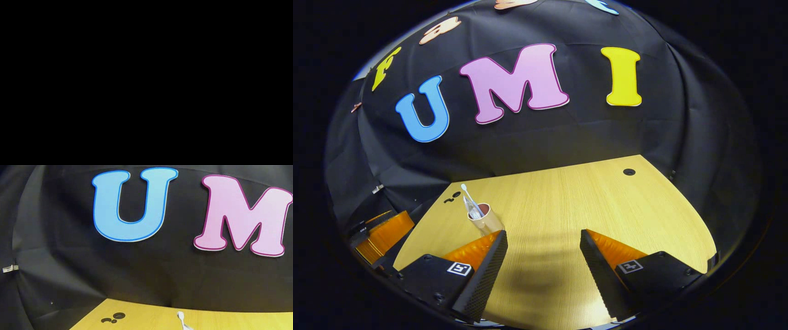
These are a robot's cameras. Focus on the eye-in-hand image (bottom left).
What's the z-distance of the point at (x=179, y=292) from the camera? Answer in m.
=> 0.61 m
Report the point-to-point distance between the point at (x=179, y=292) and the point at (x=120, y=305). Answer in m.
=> 0.27 m
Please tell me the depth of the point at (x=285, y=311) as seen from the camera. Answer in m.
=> 0.47 m
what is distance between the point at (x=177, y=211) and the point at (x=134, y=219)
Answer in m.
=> 0.16 m
